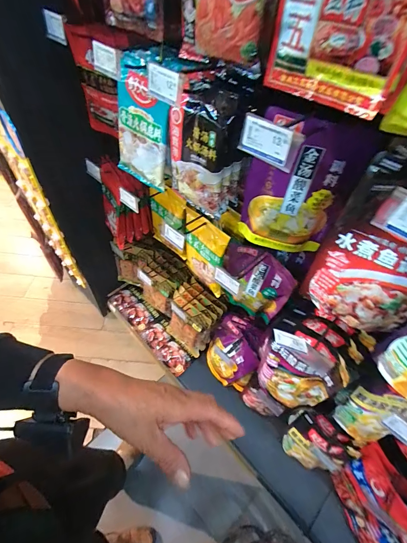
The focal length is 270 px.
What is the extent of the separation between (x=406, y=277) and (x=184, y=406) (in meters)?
0.370

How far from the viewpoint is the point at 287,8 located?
32.1cm

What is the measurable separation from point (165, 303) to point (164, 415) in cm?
82.4

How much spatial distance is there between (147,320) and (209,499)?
0.746 m

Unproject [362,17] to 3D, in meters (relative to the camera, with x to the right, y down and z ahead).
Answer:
(0.165, -0.263, 0.278)

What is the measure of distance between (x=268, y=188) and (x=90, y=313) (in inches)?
48.85

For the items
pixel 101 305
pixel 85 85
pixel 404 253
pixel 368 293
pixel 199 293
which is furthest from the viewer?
pixel 101 305

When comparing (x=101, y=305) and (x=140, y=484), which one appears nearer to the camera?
(x=140, y=484)

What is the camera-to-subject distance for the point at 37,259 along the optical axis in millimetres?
1653

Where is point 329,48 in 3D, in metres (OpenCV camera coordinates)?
(0.146, -0.259, 0.312)

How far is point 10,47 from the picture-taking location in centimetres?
60.9

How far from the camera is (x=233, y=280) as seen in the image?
0.563 m

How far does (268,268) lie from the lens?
2.262 feet

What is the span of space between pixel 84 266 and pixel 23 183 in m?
0.479

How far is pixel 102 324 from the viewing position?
1.439 m

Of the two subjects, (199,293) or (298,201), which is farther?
(199,293)

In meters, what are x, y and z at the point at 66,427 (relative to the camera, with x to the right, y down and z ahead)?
(-0.148, 0.169, 0.292)

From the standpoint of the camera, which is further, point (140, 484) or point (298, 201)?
point (140, 484)

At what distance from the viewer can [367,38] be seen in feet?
0.937

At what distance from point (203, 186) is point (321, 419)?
759mm

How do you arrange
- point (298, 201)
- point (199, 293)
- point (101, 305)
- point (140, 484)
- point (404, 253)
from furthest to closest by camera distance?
point (101, 305) > point (140, 484) > point (199, 293) > point (298, 201) > point (404, 253)

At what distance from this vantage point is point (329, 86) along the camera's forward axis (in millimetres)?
335

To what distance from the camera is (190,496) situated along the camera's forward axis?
41.35 inches
